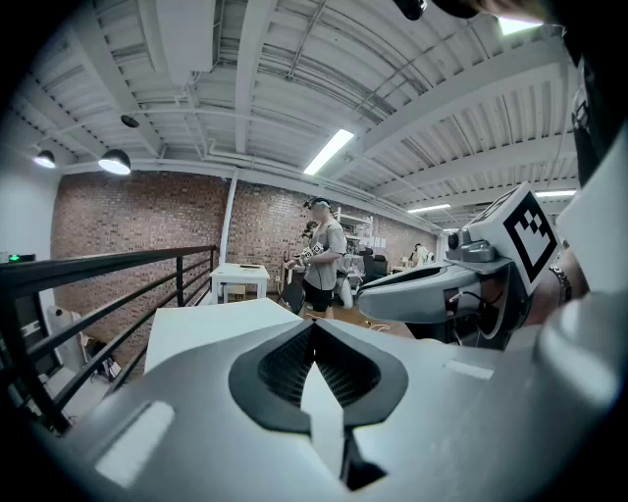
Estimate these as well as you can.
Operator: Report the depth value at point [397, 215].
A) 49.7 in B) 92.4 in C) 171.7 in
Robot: C) 171.7 in
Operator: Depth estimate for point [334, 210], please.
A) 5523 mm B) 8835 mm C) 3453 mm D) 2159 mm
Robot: C) 3453 mm
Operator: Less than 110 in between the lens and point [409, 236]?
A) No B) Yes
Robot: A) No
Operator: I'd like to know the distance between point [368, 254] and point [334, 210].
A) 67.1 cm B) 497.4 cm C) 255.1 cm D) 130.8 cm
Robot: D) 130.8 cm
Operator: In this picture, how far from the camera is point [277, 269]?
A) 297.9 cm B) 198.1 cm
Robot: A) 297.9 cm
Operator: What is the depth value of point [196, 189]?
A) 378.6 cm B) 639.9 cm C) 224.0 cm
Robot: C) 224.0 cm
